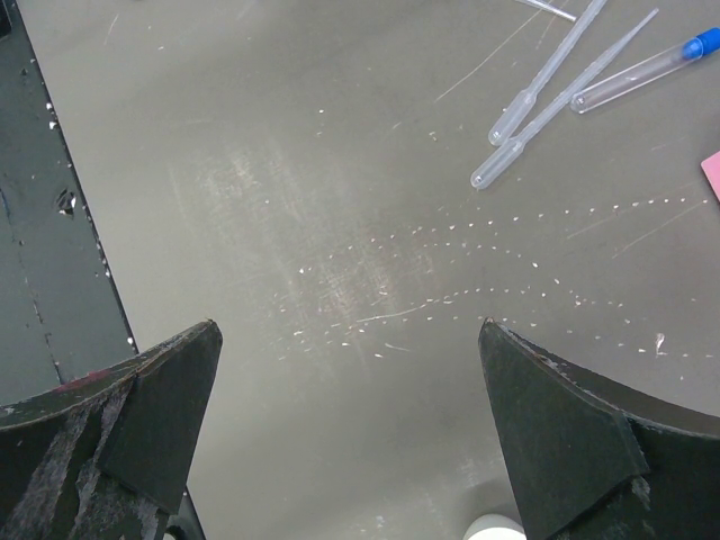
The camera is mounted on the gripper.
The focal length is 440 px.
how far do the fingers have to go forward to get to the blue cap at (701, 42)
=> About 18.8 centimeters along the axis.
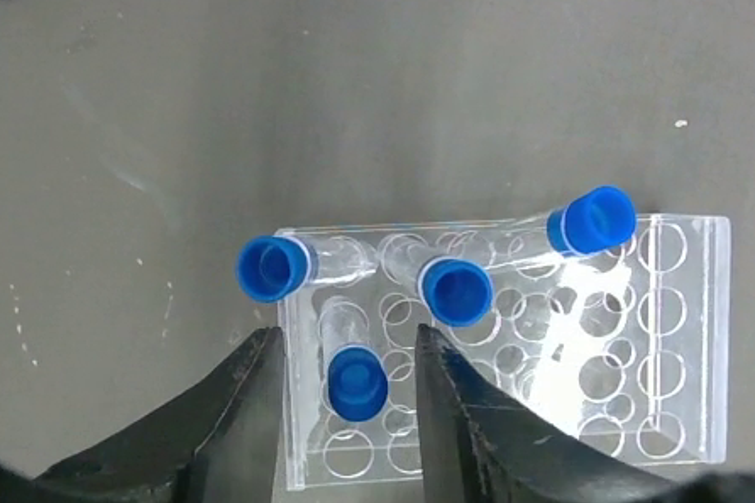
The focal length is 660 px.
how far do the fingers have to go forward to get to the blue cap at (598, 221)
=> About 1.4 centimeters along the axis.
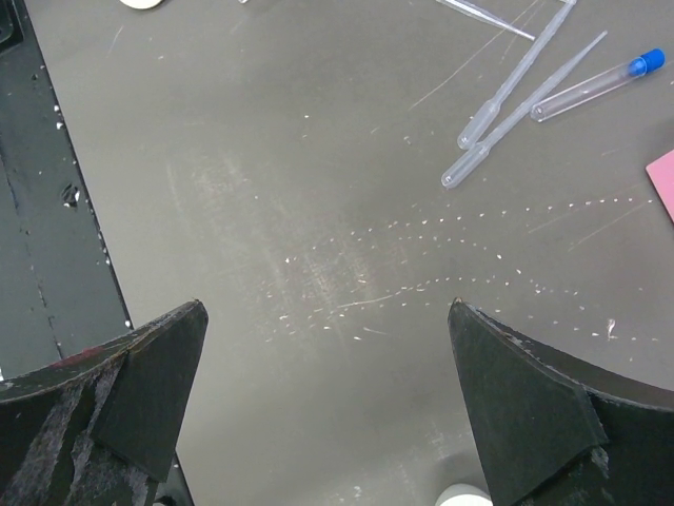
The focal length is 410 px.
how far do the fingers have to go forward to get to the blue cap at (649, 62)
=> About 19.1 centimeters along the axis.
